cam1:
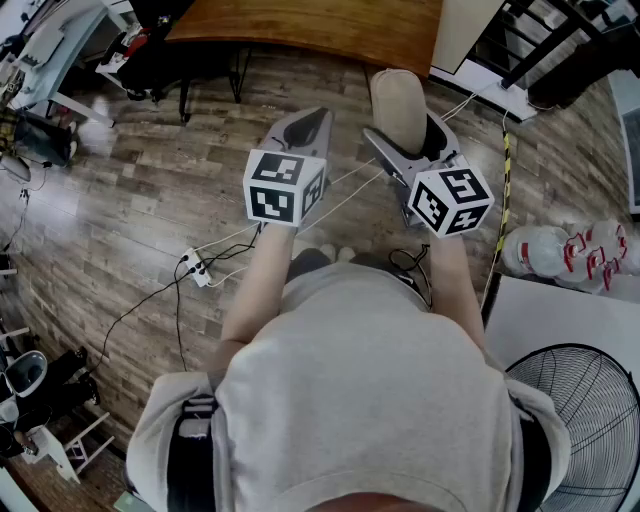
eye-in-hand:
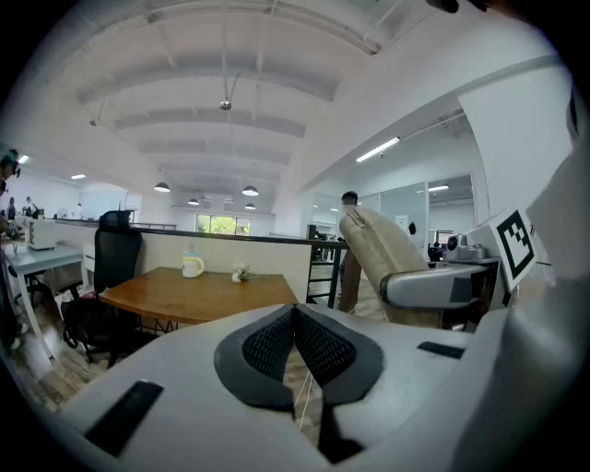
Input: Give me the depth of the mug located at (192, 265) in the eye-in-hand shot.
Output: 77 centimeters.
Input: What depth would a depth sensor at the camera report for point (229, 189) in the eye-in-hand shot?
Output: 588 centimeters.
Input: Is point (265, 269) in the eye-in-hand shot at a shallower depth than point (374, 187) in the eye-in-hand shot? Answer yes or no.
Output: Yes.
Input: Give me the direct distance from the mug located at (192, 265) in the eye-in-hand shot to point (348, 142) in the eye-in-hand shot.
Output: 214 centimeters.
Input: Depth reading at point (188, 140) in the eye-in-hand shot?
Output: 298 centimeters.
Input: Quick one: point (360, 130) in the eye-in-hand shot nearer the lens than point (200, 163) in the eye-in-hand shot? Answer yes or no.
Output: Yes.
